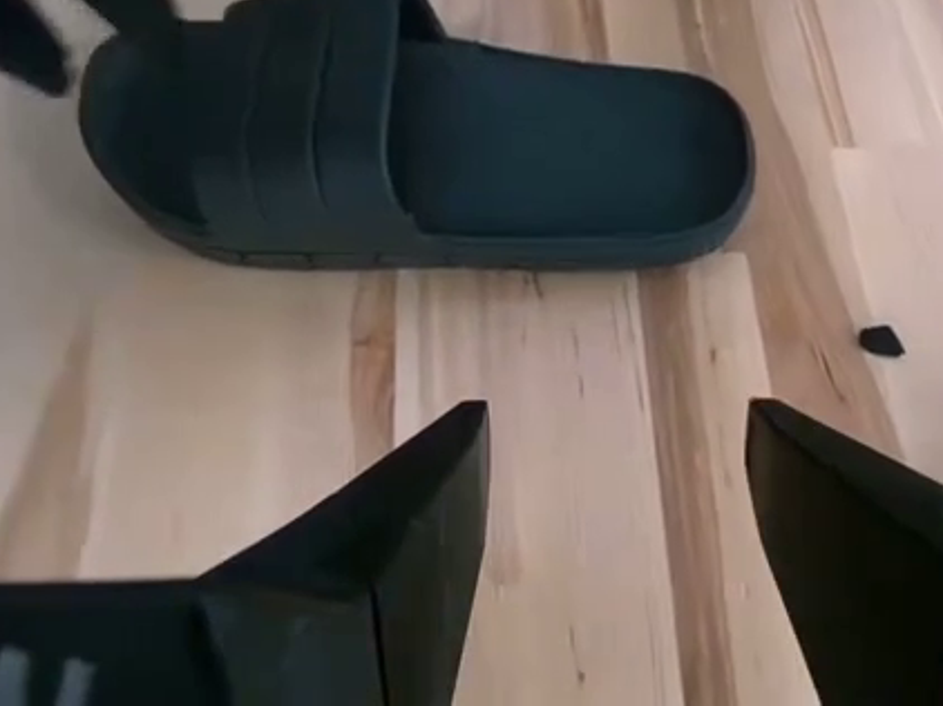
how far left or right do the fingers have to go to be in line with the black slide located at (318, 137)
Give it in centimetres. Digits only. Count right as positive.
-8.3
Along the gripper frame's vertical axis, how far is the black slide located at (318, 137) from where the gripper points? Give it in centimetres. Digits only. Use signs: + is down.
-2.6
